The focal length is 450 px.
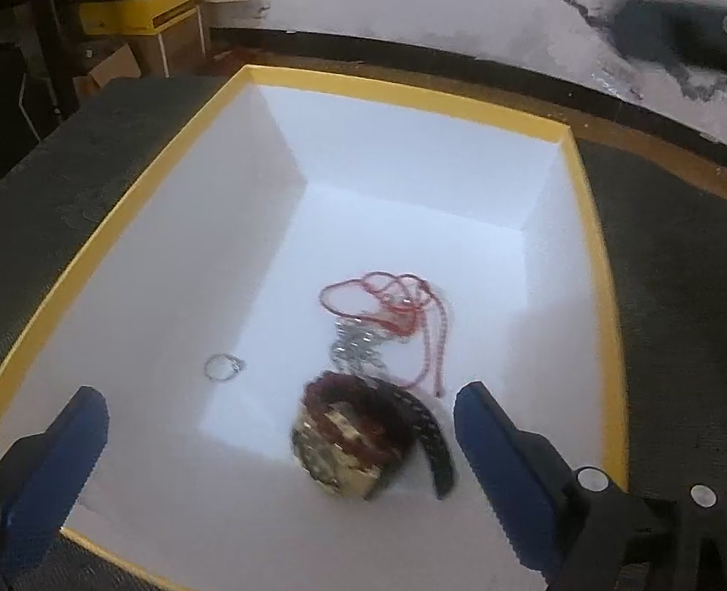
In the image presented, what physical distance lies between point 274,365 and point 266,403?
25mm

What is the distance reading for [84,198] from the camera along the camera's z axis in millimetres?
341

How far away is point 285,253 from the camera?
32.3cm

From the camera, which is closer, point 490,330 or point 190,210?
point 190,210

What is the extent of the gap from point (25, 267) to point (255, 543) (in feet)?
0.903

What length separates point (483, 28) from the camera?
134.5 cm

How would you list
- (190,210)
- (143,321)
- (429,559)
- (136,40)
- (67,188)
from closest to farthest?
1. (429,559)
2. (143,321)
3. (190,210)
4. (67,188)
5. (136,40)

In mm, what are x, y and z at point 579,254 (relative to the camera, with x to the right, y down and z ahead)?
(125, -21, 238)

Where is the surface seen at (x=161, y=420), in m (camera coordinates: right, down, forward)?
(-0.113, 0.074, 0.234)

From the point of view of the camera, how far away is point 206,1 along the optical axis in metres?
1.191

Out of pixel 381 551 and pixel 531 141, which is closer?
pixel 381 551

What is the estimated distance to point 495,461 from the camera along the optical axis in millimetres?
94

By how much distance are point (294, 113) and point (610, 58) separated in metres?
1.574

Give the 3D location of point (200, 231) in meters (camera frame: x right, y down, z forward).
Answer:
(-0.108, -0.043, 0.285)

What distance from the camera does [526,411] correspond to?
0.257m

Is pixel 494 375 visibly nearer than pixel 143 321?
No

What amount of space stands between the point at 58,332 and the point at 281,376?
13.5cm

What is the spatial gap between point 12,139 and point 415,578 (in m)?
1.091

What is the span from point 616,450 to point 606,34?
65.65 inches

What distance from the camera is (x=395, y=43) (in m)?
1.435

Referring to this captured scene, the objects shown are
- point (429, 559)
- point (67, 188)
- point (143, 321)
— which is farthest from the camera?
point (67, 188)

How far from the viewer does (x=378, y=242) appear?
33.9cm

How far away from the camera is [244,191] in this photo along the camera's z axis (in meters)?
0.342
